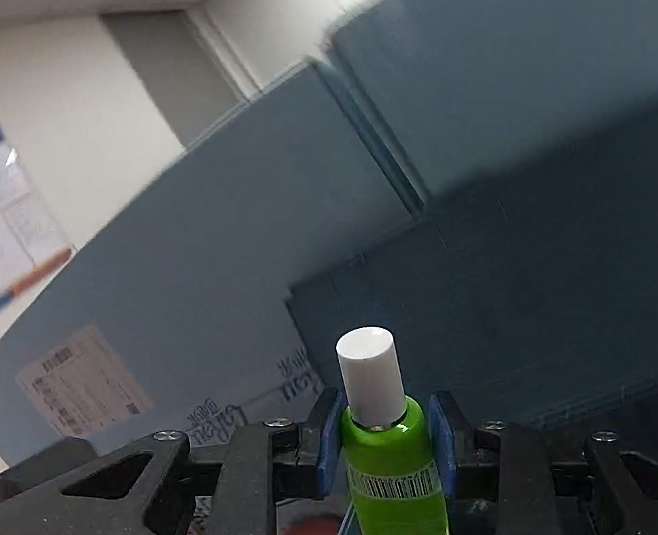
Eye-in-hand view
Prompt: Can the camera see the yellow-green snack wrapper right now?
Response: No.

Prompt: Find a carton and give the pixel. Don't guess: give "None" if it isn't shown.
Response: column 163, row 306

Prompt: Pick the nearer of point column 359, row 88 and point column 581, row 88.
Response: point column 581, row 88

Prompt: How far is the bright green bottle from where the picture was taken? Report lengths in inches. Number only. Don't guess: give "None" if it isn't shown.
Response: 4.4

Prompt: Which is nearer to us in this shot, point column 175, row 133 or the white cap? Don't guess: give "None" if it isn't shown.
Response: white cap

